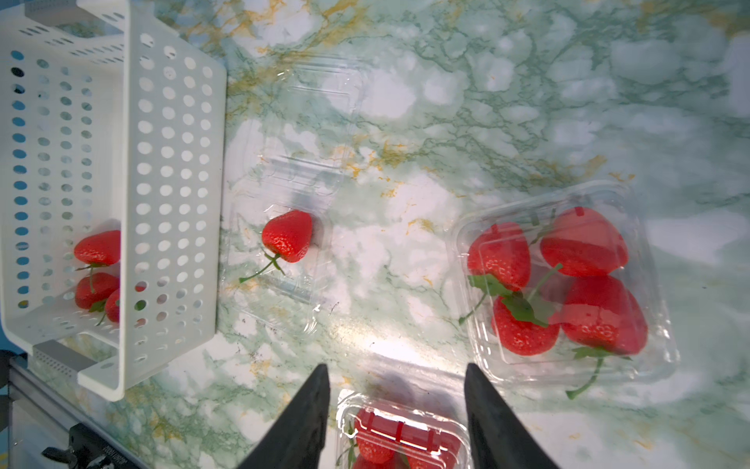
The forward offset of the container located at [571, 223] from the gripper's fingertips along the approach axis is 7.3 centimetres.
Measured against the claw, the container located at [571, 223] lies right.
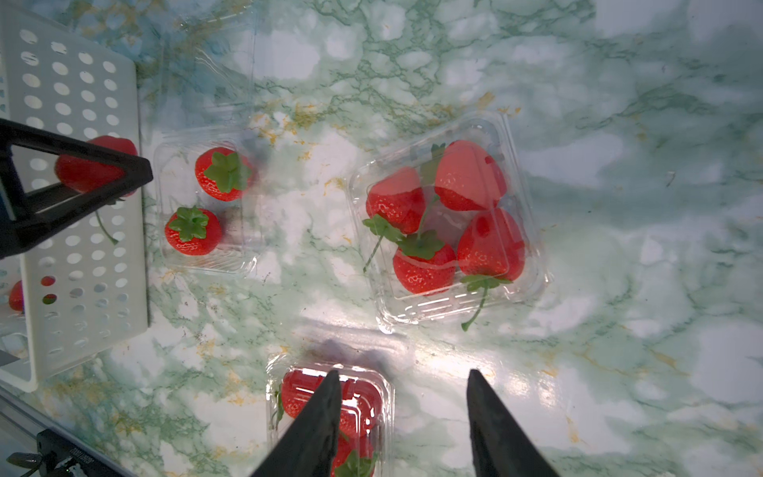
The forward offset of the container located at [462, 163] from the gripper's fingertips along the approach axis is 8.7 centimetres.
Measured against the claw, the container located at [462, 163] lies right.
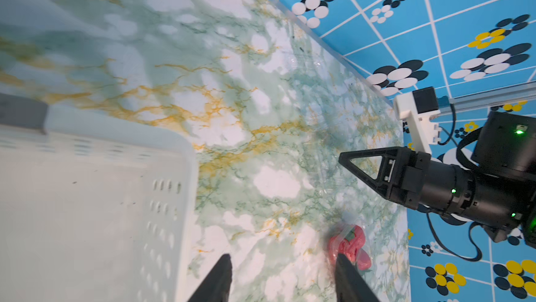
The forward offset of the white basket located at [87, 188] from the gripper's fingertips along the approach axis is 6.4 centimetres.
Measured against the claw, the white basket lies left.
